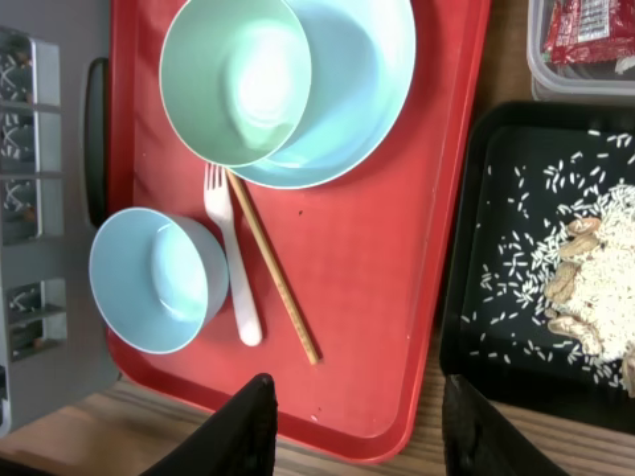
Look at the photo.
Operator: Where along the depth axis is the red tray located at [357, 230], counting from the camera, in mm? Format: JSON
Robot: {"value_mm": 327}
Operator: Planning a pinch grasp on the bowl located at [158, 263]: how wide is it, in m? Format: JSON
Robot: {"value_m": 0.116}
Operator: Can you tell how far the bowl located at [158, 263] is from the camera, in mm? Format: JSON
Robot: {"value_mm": 388}
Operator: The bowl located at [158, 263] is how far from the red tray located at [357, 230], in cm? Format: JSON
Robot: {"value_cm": 19.3}
